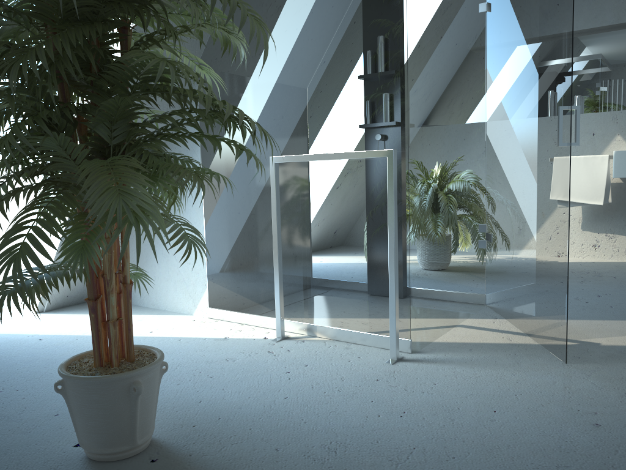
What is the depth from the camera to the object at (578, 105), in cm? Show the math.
Edges: (580, 94), (580, 113)
Real size parallel to the image plane ≈ 16.0 cm
Size in the image = 113 − 94 = 19 px
Focal length ≈ 540 px
Depth = focal length × real size / size in the image = 540 × 16.0 / 19 = 454.7 cm
